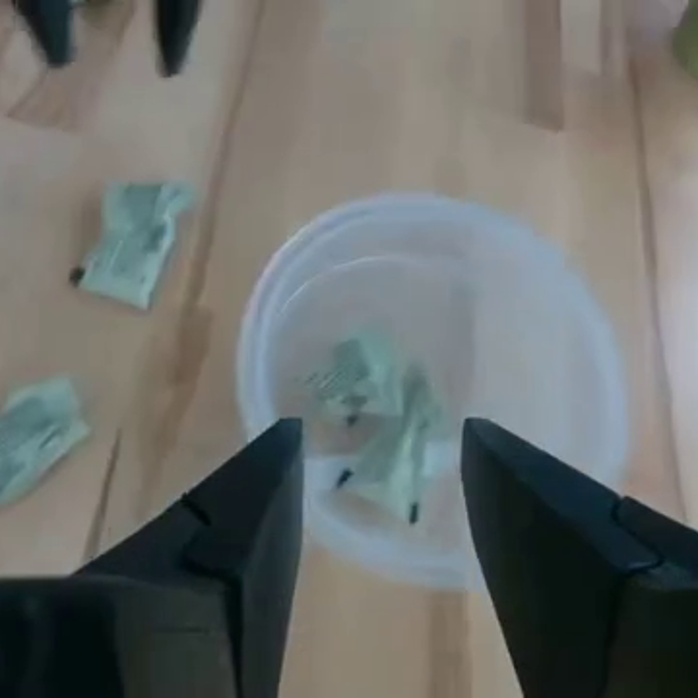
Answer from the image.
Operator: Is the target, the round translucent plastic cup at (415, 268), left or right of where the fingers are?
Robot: right
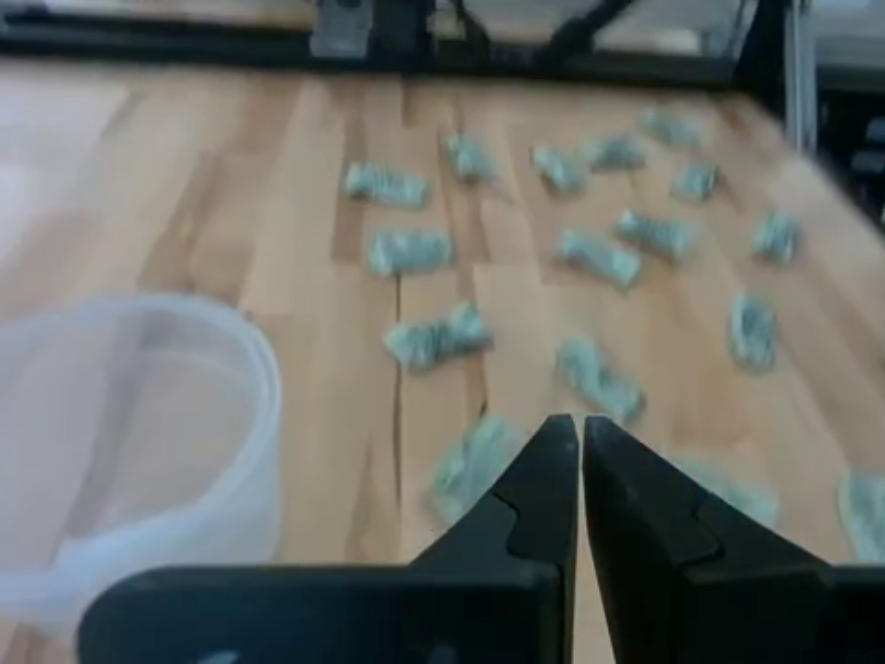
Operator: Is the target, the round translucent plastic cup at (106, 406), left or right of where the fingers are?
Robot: left
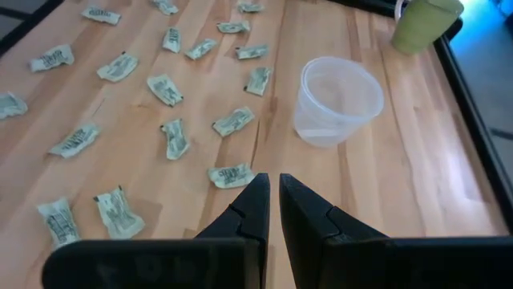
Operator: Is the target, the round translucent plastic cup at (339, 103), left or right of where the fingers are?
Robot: right
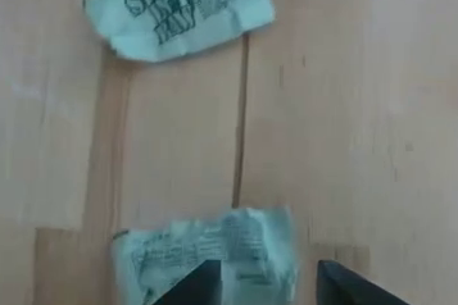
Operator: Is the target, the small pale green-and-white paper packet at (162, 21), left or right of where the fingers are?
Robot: left
